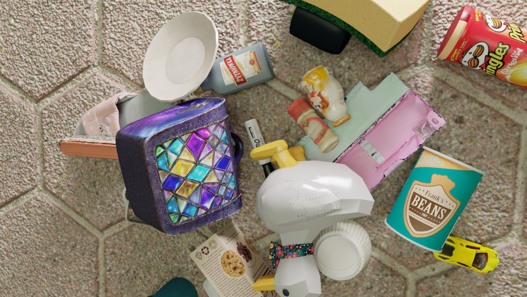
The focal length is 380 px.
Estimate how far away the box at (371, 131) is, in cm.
67.7
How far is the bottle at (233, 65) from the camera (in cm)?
72.5
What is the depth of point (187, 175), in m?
0.614
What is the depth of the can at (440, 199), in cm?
62.2
